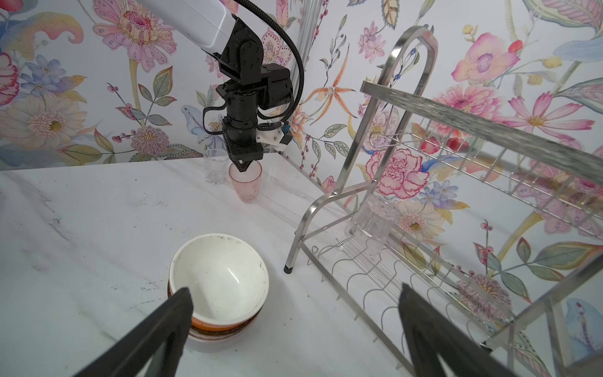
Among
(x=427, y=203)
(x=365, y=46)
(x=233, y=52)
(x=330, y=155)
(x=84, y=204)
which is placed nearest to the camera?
(x=233, y=52)

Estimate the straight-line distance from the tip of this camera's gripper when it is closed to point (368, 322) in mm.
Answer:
248

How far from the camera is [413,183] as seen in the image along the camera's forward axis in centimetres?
54.5

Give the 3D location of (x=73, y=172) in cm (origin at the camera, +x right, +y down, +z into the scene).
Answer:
(-47.3, -1.1, 45.2)

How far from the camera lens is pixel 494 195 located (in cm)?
43.5

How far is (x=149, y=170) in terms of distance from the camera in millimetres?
532

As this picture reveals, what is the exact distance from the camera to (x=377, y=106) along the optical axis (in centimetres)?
31.2

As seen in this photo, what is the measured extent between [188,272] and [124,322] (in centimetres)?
10.5

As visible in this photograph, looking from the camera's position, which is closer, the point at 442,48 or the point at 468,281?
the point at 468,281

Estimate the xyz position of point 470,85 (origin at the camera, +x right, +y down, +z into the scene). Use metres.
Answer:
(0.372, -0.181, 0.441)

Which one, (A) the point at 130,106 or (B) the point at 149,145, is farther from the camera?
(B) the point at 149,145

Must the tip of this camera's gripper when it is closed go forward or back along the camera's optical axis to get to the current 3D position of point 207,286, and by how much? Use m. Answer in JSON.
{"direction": "forward", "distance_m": 0.186}

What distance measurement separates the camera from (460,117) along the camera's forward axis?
7.12 inches

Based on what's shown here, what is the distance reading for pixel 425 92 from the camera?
502mm

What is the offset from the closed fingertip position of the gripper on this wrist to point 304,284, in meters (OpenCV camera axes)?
(0.022, 0.134, 0.297)

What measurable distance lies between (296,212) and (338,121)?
31.8 cm

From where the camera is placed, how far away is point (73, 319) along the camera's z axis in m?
0.259

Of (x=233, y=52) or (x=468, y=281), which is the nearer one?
(x=233, y=52)

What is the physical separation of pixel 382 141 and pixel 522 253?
356 mm

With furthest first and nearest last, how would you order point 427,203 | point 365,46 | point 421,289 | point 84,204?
point 365,46 > point 427,203 > point 421,289 > point 84,204

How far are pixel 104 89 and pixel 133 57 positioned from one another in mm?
97

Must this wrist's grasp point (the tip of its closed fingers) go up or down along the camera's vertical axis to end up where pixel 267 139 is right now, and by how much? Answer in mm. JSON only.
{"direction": "up", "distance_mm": 131}

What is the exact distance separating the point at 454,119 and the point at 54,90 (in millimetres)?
704

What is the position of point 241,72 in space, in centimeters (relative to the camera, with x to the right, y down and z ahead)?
(-7.5, -14.6, 31.0)

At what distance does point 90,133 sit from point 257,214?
0.445m

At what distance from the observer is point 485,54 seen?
1.375 feet

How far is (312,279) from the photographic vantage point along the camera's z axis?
0.405 m
